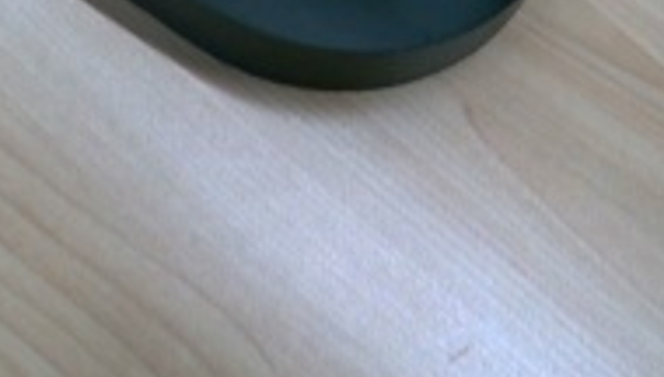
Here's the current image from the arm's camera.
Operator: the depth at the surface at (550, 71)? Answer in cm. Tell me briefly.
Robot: Approximately 25.2cm.
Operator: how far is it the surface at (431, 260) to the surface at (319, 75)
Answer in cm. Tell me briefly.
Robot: They're about 6.4cm apart.
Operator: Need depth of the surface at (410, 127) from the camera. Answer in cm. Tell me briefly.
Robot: Maybe 23.9cm.
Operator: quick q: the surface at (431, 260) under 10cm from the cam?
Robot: No.
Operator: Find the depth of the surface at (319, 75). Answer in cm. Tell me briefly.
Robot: Roughly 22.8cm from the viewpoint.
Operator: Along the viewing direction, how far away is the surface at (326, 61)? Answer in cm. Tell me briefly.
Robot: 21.8cm.
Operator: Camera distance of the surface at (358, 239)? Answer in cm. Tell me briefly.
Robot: 22.7cm from the camera.
